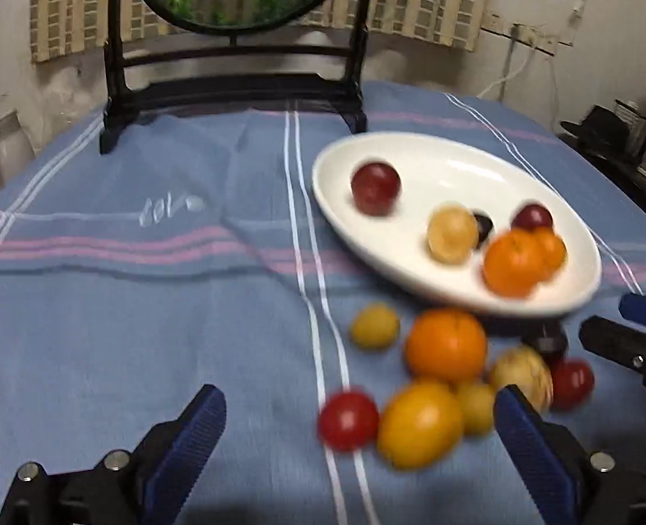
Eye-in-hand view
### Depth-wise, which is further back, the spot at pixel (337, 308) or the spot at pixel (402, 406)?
the spot at pixel (337, 308)

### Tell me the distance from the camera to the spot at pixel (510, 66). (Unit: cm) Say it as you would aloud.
one hundred centimetres

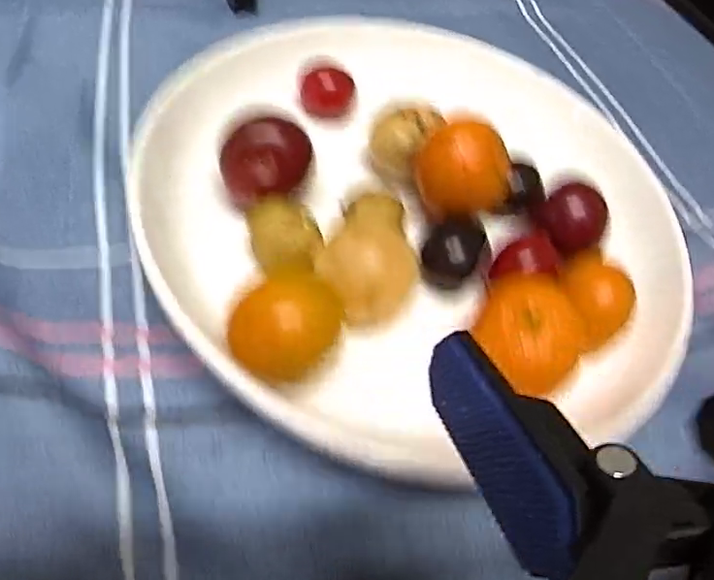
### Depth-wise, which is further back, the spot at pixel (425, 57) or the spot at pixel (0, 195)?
the spot at pixel (425, 57)

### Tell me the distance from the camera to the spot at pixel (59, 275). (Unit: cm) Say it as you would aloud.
twenty-two centimetres

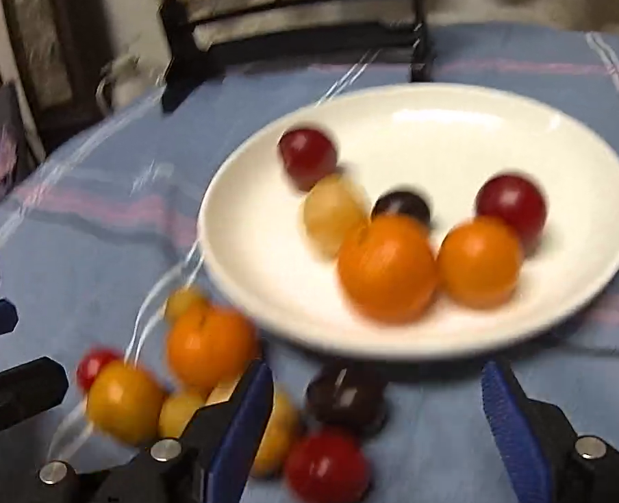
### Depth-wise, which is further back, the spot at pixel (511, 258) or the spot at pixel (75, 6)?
the spot at pixel (75, 6)

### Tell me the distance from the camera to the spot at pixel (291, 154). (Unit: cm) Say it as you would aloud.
twenty-six centimetres

